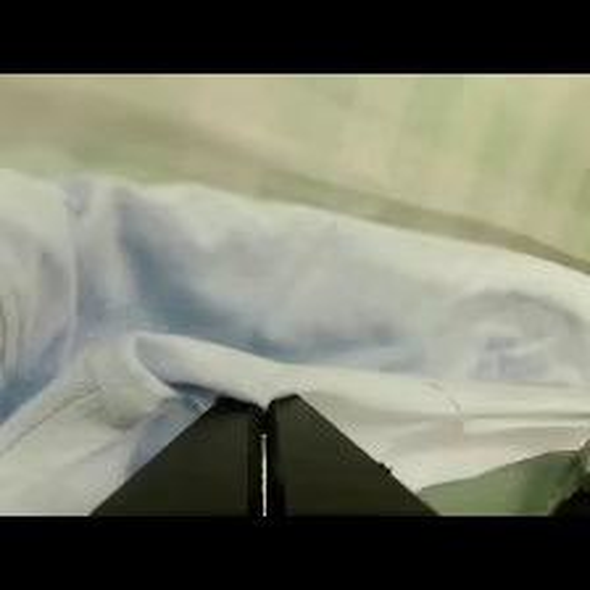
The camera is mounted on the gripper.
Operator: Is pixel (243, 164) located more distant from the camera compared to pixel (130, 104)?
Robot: Yes
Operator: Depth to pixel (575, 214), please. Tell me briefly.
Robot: From the lens, pixel (575, 214) is about 0.465 meters away.
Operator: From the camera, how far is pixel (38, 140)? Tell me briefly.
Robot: The range from the camera to pixel (38, 140) is 0.186 meters.
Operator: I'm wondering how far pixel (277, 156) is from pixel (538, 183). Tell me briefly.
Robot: The straight-line distance between pixel (538, 183) and pixel (277, 156) is 0.233 meters.
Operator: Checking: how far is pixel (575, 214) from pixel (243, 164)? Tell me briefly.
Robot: The estimated distance from pixel (243, 164) to pixel (575, 214) is 0.325 meters.
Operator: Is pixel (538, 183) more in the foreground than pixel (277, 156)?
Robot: No
